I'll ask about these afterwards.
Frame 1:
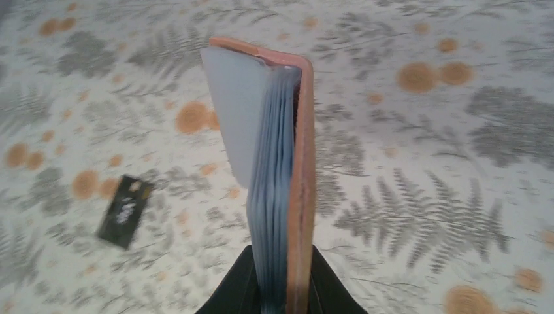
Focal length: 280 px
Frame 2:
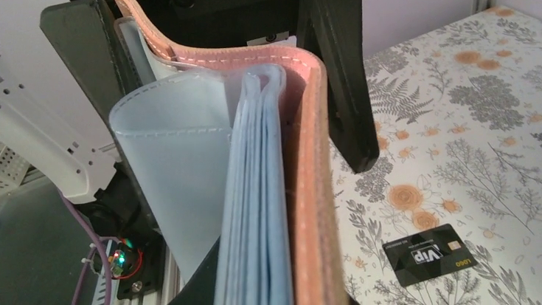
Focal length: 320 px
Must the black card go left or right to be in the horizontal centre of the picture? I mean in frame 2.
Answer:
left
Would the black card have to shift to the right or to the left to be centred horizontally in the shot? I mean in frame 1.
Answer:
right
